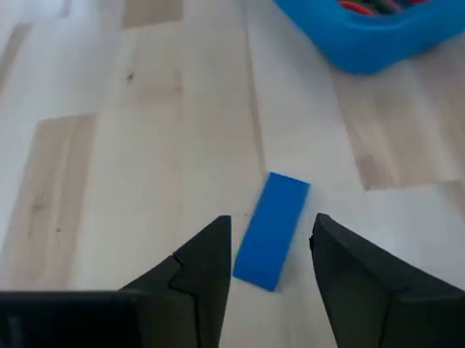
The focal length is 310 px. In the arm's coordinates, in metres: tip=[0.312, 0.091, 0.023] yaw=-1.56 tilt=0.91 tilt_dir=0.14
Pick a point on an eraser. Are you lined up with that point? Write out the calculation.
Eraser: at (271, 230)
Spot straight below the gripper: (278, 252)
Gap right in the picture ≈ -0.003 m
Gap up in the picture ≈ 0.010 m
Picture right, in the arm's axes = (cos(yaw), sin(yaw)) = (cos(-1.56), sin(-1.56)) = (0.011, -1.000)
Picture up, in the arm's axes = (-sin(yaw), cos(yaw)) = (1.000, 0.011)
Move = gap right × picture right + gap up × picture up = -0.003 × (0.011, -1.000) + 0.010 × (1.000, 0.011) = (0.010, 0.003) m
Target = tip + move = (0.312, 0.091) + (0.010, 0.003) = (0.322, 0.094) m
Distance to move = √(0.010² + 0.003²) = 0.010 m
Lined up (within 0.02 m)? 0.010 < 0.02, so yes
